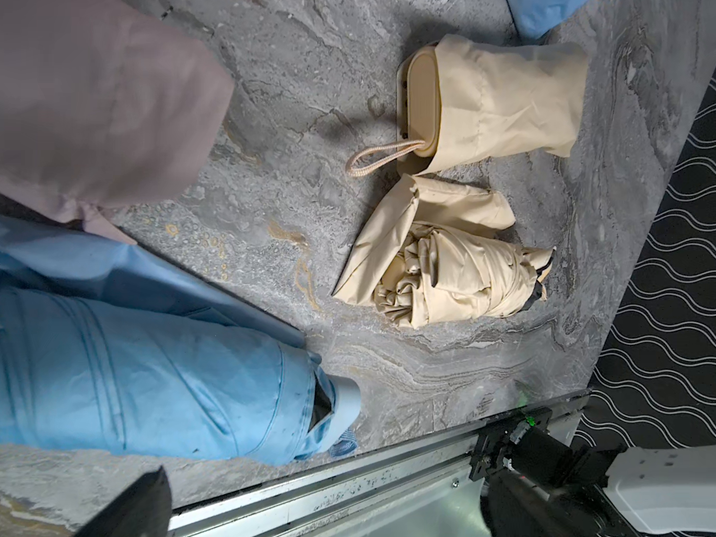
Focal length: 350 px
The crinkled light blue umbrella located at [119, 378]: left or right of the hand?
Left
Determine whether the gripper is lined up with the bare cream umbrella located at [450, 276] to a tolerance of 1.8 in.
No
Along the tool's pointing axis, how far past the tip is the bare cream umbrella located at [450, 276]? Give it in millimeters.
132 mm
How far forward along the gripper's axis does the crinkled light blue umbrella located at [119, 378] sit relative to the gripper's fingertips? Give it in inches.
1.5 in
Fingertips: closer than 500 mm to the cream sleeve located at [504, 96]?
Yes
